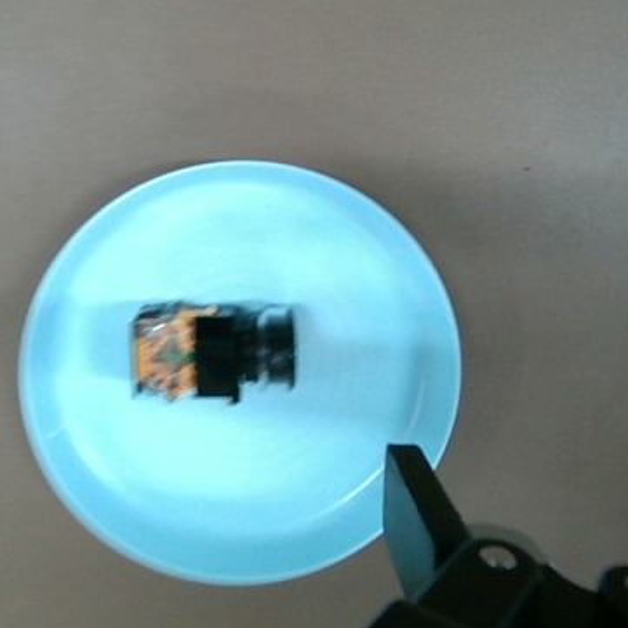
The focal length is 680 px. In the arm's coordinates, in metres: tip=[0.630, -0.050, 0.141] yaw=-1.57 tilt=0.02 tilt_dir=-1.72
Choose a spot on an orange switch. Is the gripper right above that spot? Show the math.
Orange switch: at (209, 348)
Going straight down, the gripper lands at: (197, 356)
Error right in the picture: about 0.006 m
Error up in the picture: about 0.003 m
Picture right, in the arm's axes = (cos(yaw), sin(yaw)) = (cos(-1.57), sin(-1.57)) = (0.001, -1.000)
Picture up, in the arm's axes = (-sin(yaw), cos(yaw)) = (1.000, 0.001)
Move = error right * picture right + error up * picture up = 0.006 * (0.001, -1.000) + 0.003 * (1.000, 0.001) = (0.003, -0.006) m
New position = tip + move = (0.630, -0.050) + (0.003, -0.006) = (0.633, -0.056) m
Distance to move = sqrt(0.003^2 + (-0.006)^2) = 0.007 m
Lined up (within 0.02 m)? 0.007 < 0.02, so yes
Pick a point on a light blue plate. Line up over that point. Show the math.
Light blue plate: at (93, 258)
Going straight down, the gripper lands at: (197, 356)
Error right in the picture: about -0.044 m
Error up in the picture: about 0.038 m
Picture right, in the arm's axes = (cos(yaw), sin(yaw)) = (cos(-1.57), sin(-1.57)) = (0.001, -1.000)
Picture up, in the arm's axes = (-sin(yaw), cos(yaw)) = (1.000, 0.001)
Move = error right * picture right + error up * picture up = -0.044 * (0.001, -1.000) + 0.038 * (1.000, 0.001) = (0.038, 0.044) m
New position = tip + move = (0.630, -0.050) + (0.038, 0.044) = (0.668, -0.006) m
Distance to move = sqrt(0.038^2 + 0.044^2) = 0.058 m
Lined up before the move (within 0.02 m)? 0.058 >= 0.02, so no
